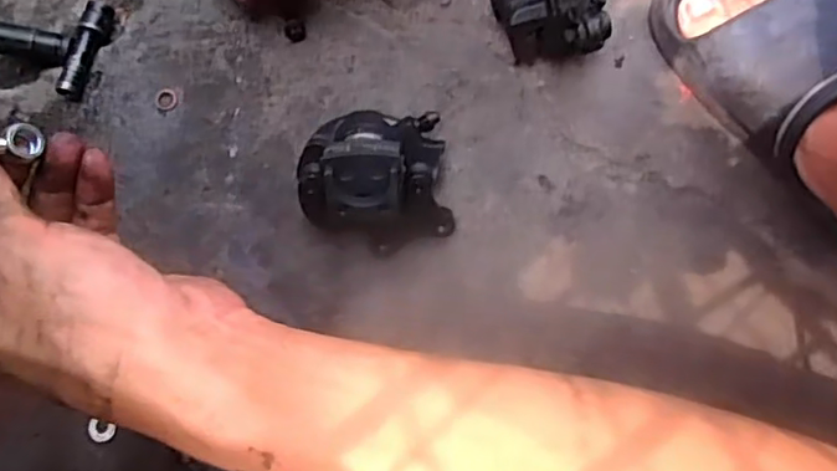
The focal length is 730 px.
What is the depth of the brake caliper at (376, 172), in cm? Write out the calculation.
Opposite edges: (296, 180), (441, 180)
Actual size ~ 9.7 cm
Apparent size = 441 - 296 = 145 px
Depth = focal length * actual size / apparent size = 730 * 9.7 / 145 = 48.8 cm
